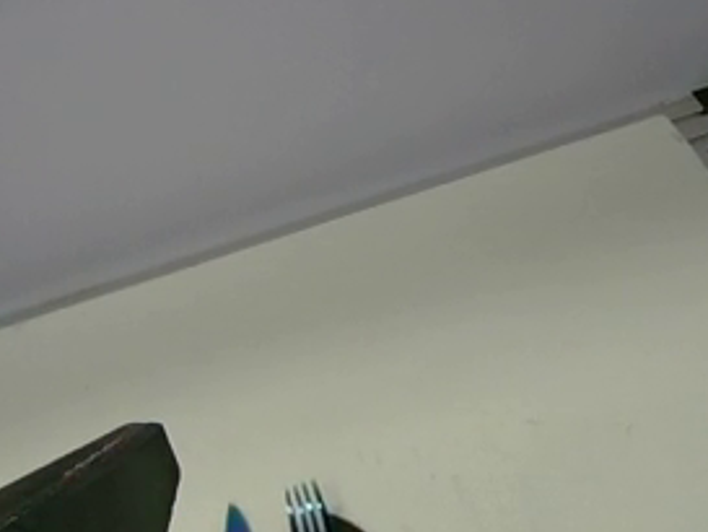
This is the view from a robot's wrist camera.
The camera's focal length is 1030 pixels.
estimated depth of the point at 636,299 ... 0.600 meters
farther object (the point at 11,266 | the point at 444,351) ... the point at 11,266
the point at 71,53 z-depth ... 0.672 meters
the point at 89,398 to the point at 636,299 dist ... 0.350 meters
